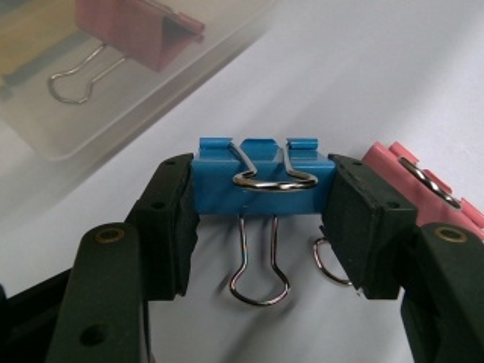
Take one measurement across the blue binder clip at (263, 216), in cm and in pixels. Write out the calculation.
Real size ≈ 5.3 cm
Endpoints: (263, 139), (263, 306)
Size in pixels = 306 − 139 = 167 px
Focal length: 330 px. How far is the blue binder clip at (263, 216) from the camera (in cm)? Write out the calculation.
Distance from the camera = focal length × real size ÷ size in pixels = 330 × 5.3 ÷ 167 = 10.5 cm
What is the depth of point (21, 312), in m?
0.061
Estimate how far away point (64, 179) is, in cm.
12.5
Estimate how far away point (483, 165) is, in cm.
13.0
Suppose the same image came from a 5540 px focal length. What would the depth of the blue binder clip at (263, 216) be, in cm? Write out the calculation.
Distance from the camera = focal length × real size ÷ size in pixels = 5540 × 5.3 ÷ 167 = 175.8 cm
